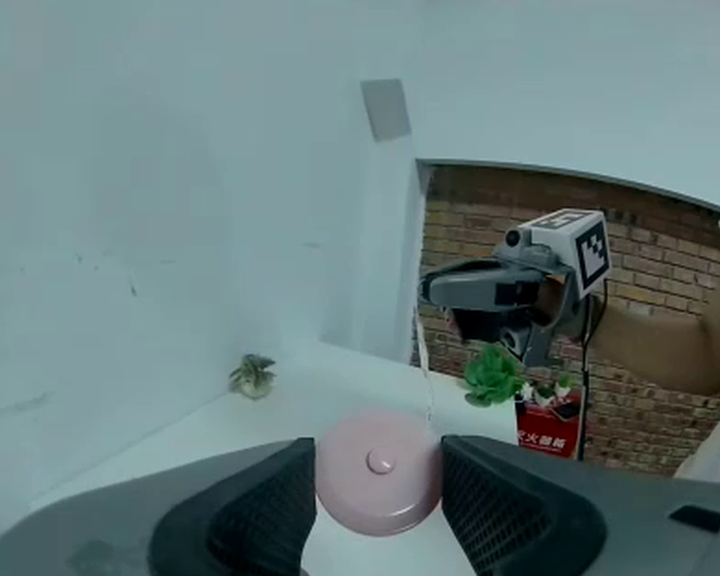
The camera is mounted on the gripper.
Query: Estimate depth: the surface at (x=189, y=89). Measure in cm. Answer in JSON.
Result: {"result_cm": 37.6}
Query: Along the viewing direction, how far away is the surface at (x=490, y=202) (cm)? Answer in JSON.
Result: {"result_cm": 105.5}
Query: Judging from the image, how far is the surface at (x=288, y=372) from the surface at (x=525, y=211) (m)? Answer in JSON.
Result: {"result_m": 1.045}
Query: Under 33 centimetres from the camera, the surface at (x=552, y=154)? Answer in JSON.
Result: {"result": false}
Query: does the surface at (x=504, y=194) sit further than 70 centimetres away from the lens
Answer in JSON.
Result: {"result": true}
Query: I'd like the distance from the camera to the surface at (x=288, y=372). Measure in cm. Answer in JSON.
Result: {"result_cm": 68.2}
